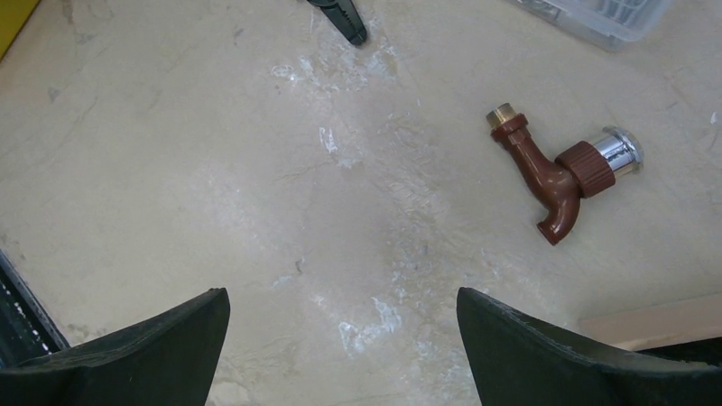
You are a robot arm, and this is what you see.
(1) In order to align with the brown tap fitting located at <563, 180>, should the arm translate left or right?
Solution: right
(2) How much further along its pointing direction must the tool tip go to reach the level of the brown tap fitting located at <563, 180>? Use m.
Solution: 0.125
